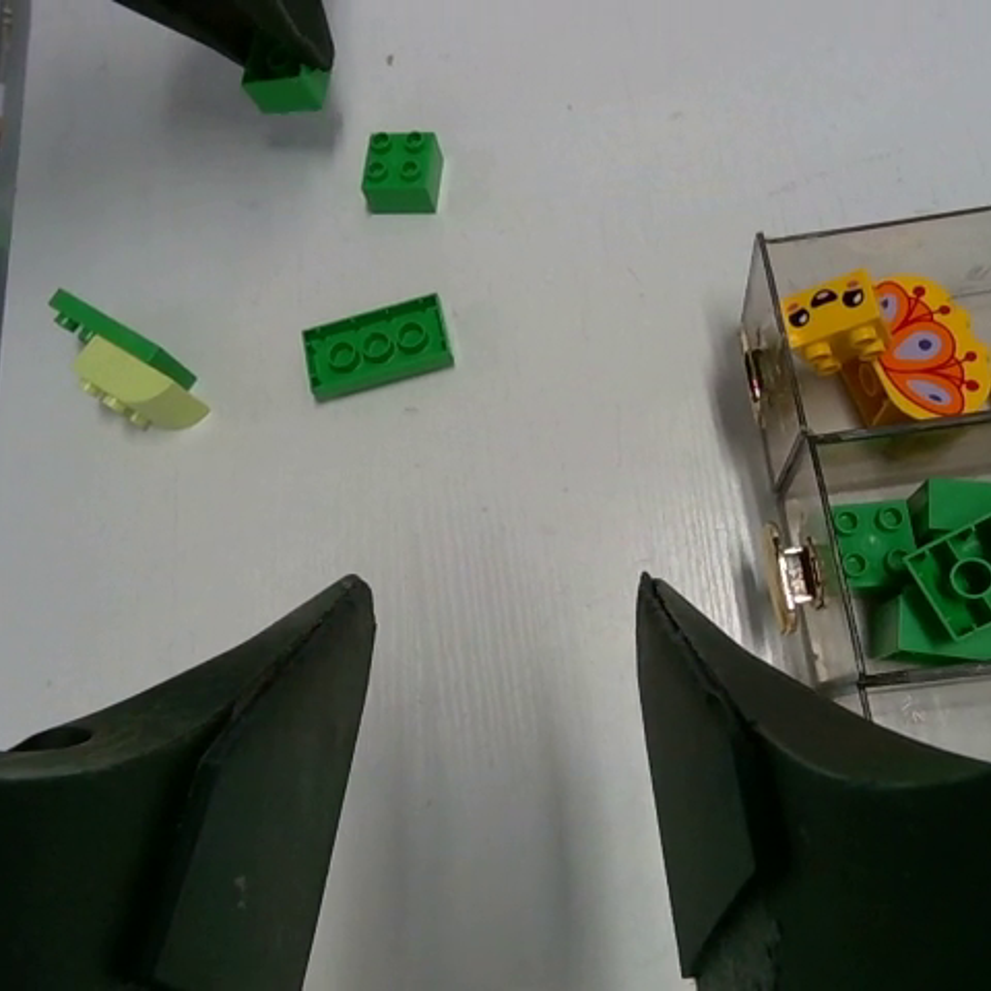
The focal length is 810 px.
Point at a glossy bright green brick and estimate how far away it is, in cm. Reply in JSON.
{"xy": [374, 349], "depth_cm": 36.2}
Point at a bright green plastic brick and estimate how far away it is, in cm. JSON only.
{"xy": [405, 164], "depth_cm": 37.0}
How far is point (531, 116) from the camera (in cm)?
39.6
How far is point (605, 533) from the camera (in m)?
0.331
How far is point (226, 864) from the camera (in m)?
0.080
